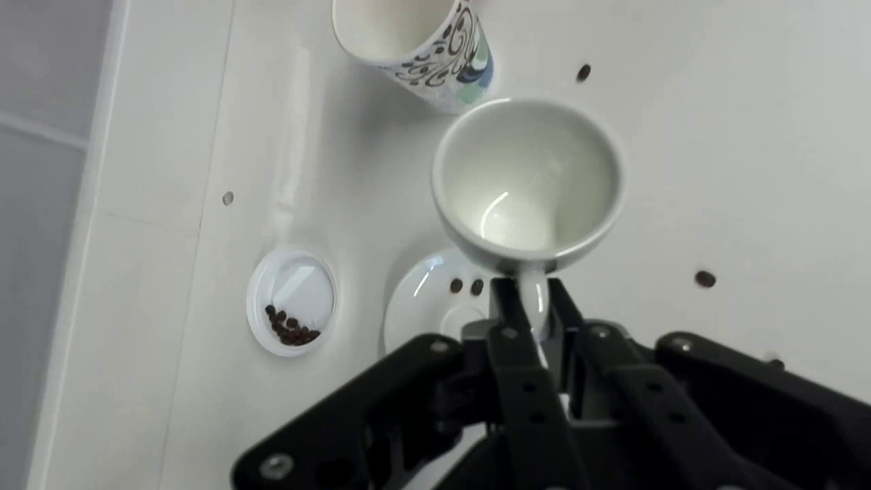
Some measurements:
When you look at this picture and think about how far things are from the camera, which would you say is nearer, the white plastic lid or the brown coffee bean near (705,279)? the brown coffee bean
